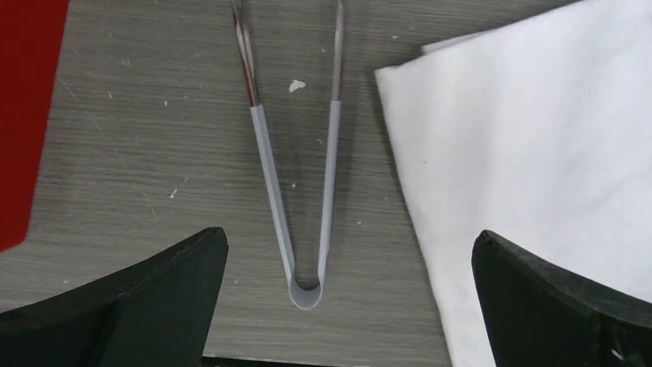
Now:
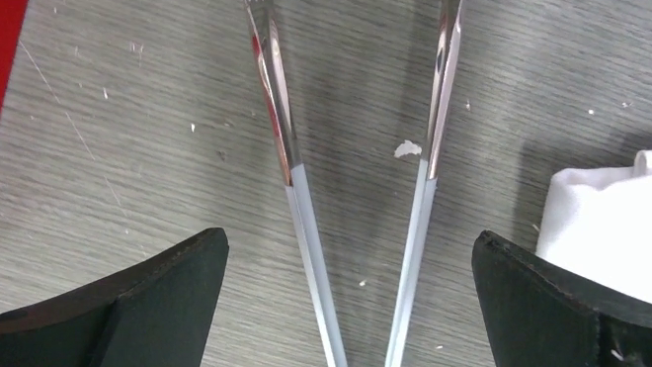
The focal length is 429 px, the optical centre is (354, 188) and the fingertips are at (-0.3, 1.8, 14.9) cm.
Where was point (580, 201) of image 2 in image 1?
[393, 81]
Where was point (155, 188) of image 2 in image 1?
[149, 150]
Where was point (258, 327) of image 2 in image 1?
[233, 239]
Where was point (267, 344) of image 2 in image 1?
[241, 251]
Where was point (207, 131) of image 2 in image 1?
[175, 103]
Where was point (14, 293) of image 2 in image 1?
[61, 254]
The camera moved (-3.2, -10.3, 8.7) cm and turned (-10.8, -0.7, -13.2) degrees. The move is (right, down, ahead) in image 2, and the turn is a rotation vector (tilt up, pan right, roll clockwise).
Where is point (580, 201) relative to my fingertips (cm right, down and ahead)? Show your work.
In image 1: (393, 81)
Lens distortion: small
Without the rotation = (393, 81) rotated by (10.8, 0.7, 13.2) degrees = (436, 4)
Shift in y = 4 − 201 = -197 px
Pixels from centre = 4 − 188 = -184 px
Depth = (focal length × move down − pixels from centre × move ahead) ÷ shift = (429 × (-10.3) − (-184) × 8.7) ÷ (-197) = (-4418.7 − (-1600.8)) ÷ (-197) = -2817.9 ÷ (-197) = 14.3 cm
Right of the camera = (x − centre x) × depth ÷ focal length = (580 − 354) × 14.3 ÷ 429 = 7.5 cm
Down from the camera = (y − centre y) × depth ÷ focal length = (201 − 188) × 14.3 ÷ 429 = 0.4 cm
Offset = (right, down, depth) − fingertips = (7.5, 0.4, 14.3) − (-0.3, 1.8, 14.9) = (7.8, -1.4, -0.6) cm
Between the fingers? no
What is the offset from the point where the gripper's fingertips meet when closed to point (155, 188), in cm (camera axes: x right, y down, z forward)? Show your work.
In image 1: (149, 150)
Lens distortion: small
Without the rotation = (149, 150) rotated by (10.8, 0.7, 13.2) degrees = (170, 19)
Shift in y = 19 − 188 = -169 px
Pixels from centre = 19 − 188 = -169 px
Depth = (focal length × move down − pixels from centre × move ahead) ÷ shift = (429 × (-10.3) − (-169) × 8.7) ÷ (-169) = (-4418.7 − (-1470.3)) ÷ (-169) = -2948.4 ÷ (-169) = 17.4 cm
Right of the camera = (x − centre x) × depth ÷ focal length = (155 − 354) × 17.4 ÷ 429 = -8.1 cm
Down from the camera = (y − centre y) × depth ÷ focal length = (188 − 188) × 17.4 ÷ 429 = 0.0 cm
Offset = (right, down, depth) − fingertips = (-8.1, 0.0, 17.4) − (-0.3, 1.8, 14.9) = (-7.8, -1.8, 2.5) cm
Between the fingers? no
